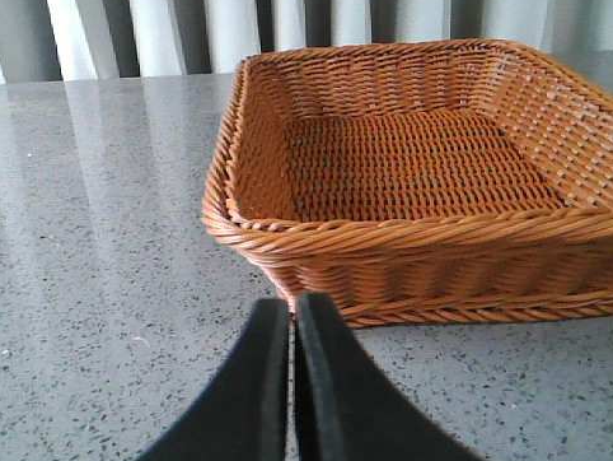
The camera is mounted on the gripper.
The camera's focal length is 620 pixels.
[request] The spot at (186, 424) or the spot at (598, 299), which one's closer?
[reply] the spot at (186, 424)
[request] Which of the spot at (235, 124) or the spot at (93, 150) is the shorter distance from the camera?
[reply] the spot at (235, 124)
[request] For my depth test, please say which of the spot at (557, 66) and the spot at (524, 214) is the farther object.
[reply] the spot at (557, 66)
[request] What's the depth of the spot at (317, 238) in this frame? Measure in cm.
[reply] 25.2 cm
